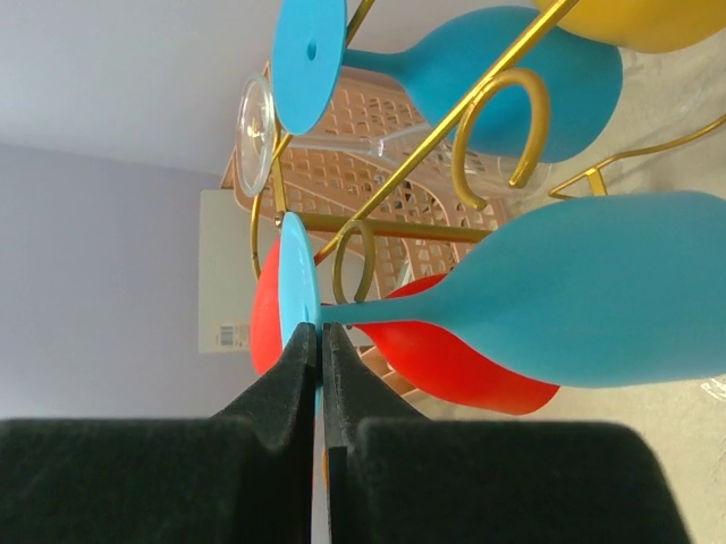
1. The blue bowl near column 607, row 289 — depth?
169 mm
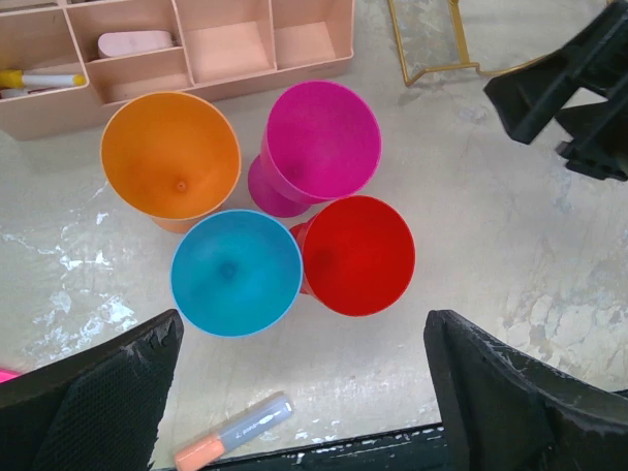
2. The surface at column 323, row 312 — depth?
468 mm
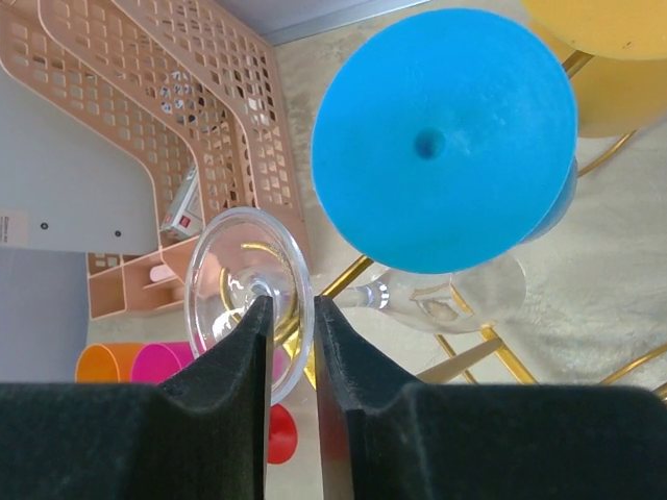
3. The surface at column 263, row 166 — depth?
516 mm
